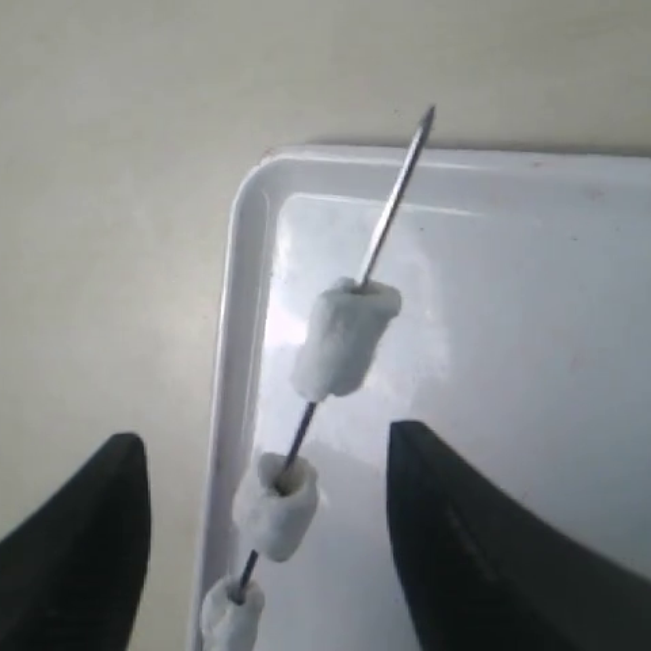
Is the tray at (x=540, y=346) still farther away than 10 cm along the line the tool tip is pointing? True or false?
false
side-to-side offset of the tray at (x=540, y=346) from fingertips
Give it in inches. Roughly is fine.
right 3 in
